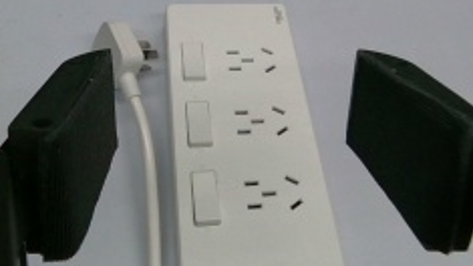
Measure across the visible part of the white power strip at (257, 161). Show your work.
Real size ~ 8.3 cm
Edges: (174, 166), (319, 159)
Size in the image = sqrt((319 - 174)**2 + (166 - 159)**2) = 145 px
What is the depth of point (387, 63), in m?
0.097
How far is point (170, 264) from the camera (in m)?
0.234
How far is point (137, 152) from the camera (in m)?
0.269
